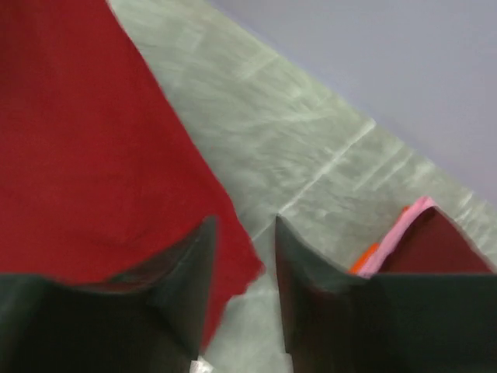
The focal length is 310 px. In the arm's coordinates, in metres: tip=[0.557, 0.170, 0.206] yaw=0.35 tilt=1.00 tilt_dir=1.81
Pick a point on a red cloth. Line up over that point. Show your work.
Red cloth: pixel (106, 179)
Going straight down, the gripper lands at: (221, 220)
Gap right in the picture ≈ -0.118 m
Gap up in the picture ≈ 0.040 m
Picture right, in the arm's axes = (cos(yaw), sin(yaw)) = (cos(0.35), sin(0.35)) = (0.939, 0.343)
Picture up, in the arm's axes = (-sin(yaw), cos(yaw)) = (-0.343, 0.939)
Move = gap right * picture right + gap up * picture up = -0.118 * (0.939, 0.343) + 0.040 * (-0.343, 0.939) = (-0.125, -0.003) m
Target = tip + move = (0.557, 0.170) + (-0.125, -0.003) = (0.432, 0.167) m
Distance to move = sqrt((-0.125)^2 + (-0.003)^2) = 0.125 m
Lined up before moving (within 0.02 m)? 0.125 >= 0.02, so no
